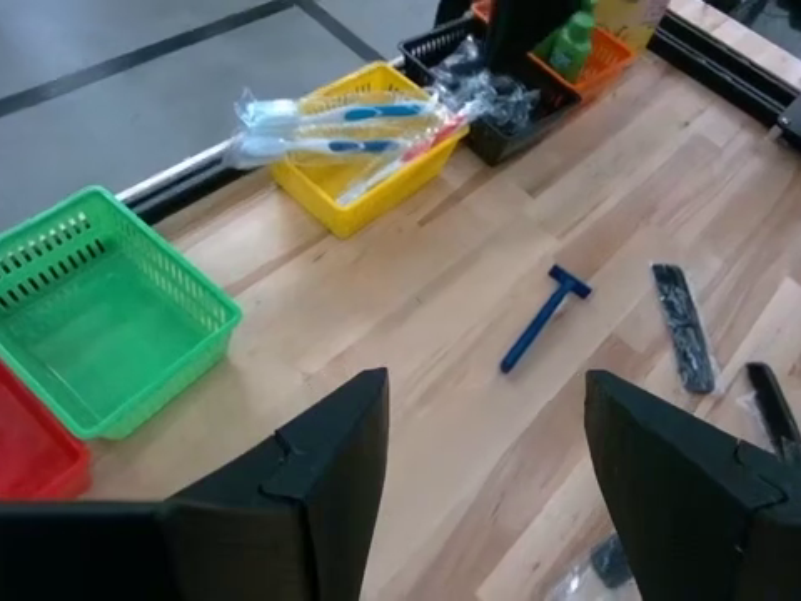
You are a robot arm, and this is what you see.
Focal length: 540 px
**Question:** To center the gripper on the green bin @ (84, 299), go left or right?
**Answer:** left

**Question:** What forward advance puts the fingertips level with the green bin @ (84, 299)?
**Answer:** 10.4 inches

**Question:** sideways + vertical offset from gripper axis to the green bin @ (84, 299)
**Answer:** 10.3 inches left; 2.8 inches down

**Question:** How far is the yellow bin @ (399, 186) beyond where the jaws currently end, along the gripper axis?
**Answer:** 14.4 inches

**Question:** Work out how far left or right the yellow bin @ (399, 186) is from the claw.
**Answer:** 1.6 inches left

